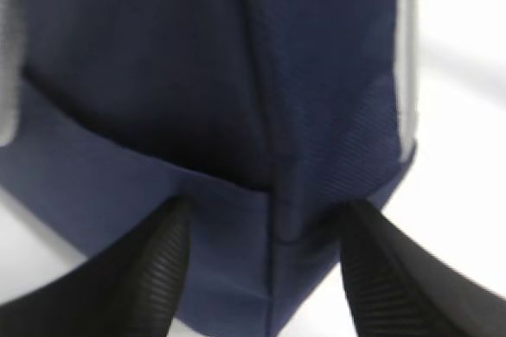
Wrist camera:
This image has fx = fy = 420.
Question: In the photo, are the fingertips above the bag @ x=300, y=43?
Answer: No.

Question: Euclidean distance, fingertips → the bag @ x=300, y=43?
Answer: 60 mm in a straight line.

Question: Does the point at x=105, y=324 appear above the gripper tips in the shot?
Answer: No.

